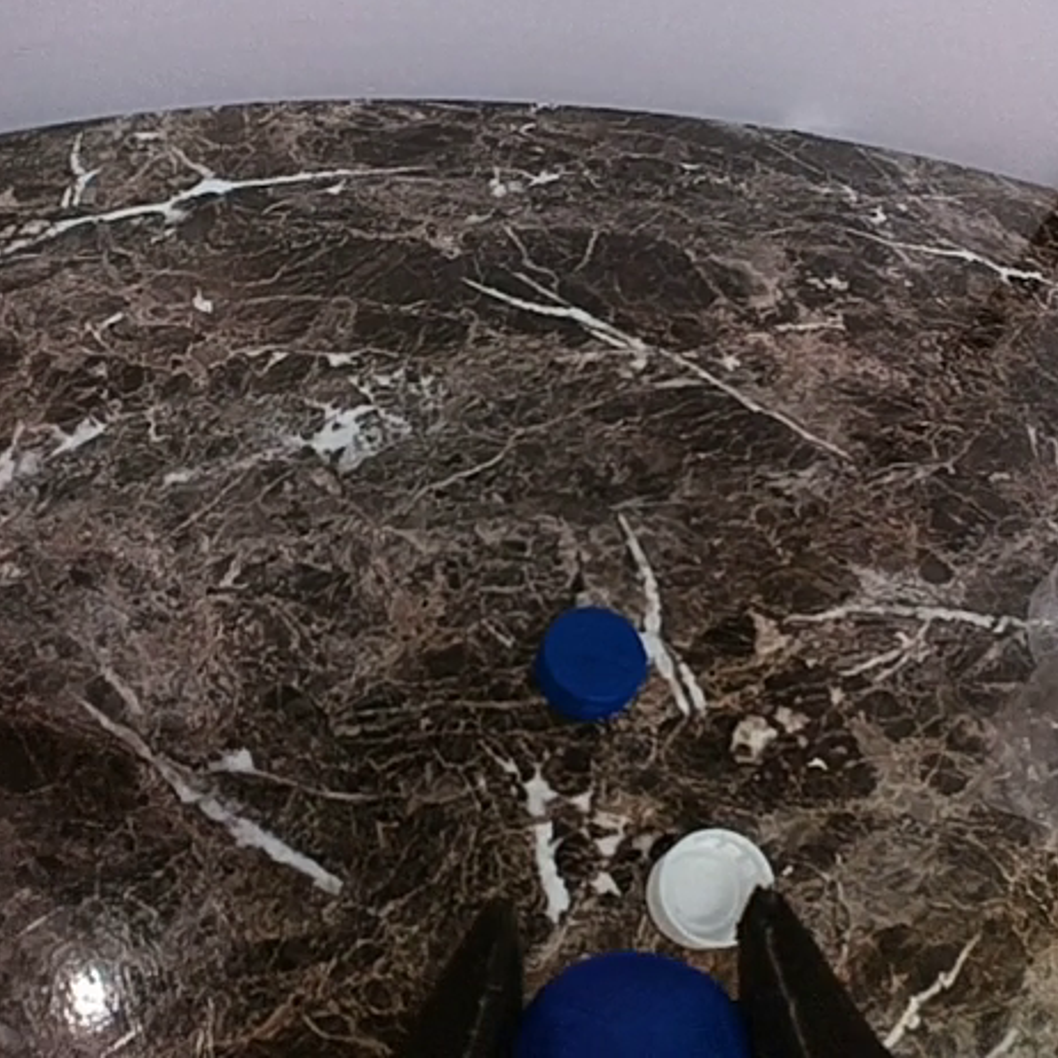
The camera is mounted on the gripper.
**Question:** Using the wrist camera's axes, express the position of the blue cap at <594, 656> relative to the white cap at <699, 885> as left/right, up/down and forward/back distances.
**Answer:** left 0.03 m, then up 0.05 m, then forward 0.03 m

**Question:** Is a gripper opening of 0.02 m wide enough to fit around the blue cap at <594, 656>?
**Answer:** no

